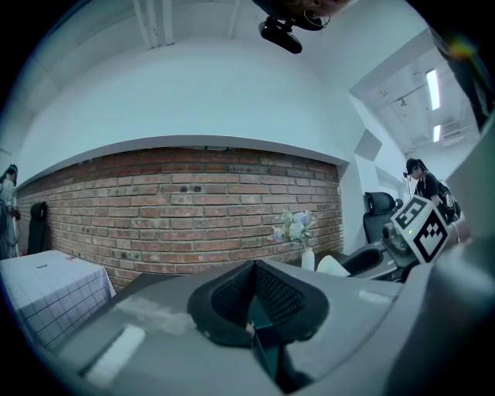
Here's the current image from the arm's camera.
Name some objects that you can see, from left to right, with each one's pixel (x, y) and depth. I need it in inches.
1. blue white flower bouquet: [295, 227]; 17.6 in
2. white flower vase: [308, 256]; 19.0 in

